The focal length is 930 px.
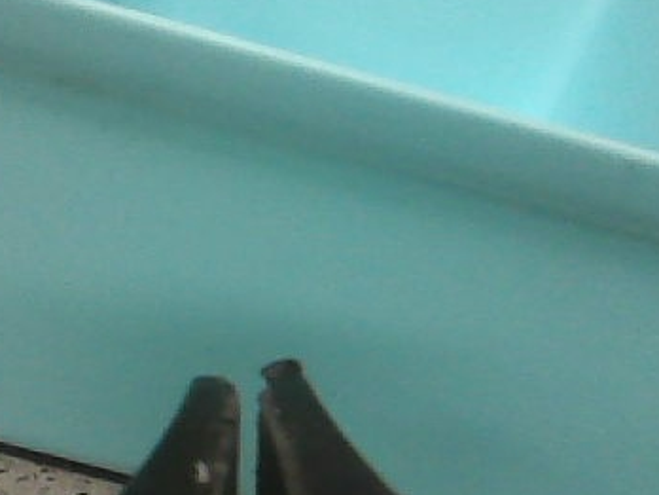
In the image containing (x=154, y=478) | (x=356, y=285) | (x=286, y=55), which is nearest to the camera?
(x=154, y=478)

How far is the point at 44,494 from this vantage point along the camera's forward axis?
0.186 metres

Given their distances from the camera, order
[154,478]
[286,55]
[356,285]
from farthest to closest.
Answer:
[356,285] → [286,55] → [154,478]

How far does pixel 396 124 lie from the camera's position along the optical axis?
0.146m

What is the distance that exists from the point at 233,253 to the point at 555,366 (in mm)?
60

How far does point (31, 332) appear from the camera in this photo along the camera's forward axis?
17.2 centimetres

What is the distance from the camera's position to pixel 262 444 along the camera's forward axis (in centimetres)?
9.8

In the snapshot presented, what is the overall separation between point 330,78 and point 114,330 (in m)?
0.064

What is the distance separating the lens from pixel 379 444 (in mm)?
182

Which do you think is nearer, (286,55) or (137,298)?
(286,55)

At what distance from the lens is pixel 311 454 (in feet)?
0.296

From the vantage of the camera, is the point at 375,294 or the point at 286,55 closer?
the point at 286,55

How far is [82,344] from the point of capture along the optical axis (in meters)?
0.173

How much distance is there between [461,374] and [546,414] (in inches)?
0.70

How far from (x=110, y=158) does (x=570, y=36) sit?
32.4cm

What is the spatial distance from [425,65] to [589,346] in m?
0.290

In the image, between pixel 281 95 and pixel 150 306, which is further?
pixel 150 306

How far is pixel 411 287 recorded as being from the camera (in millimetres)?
163

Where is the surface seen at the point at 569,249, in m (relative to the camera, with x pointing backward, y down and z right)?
(-0.157, 0.000, 0.039)

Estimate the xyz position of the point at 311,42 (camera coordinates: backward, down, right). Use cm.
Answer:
(-43.3, -9.5, -0.8)

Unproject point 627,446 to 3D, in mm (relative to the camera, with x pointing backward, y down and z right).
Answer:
(-179, 36, 54)

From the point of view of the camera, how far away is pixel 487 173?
0.493ft

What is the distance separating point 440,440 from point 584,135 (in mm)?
66
